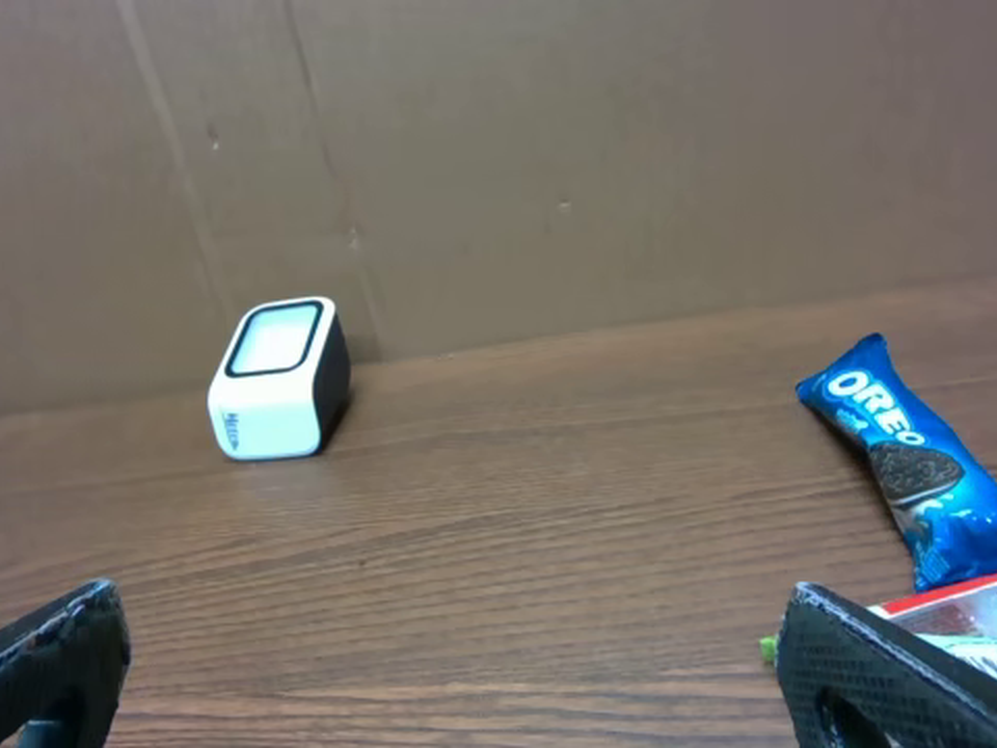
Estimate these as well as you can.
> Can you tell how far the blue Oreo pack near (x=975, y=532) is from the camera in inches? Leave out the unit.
11
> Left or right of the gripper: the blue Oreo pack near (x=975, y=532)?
right
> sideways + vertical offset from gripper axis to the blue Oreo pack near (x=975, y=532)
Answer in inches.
9 to the right, 4 down
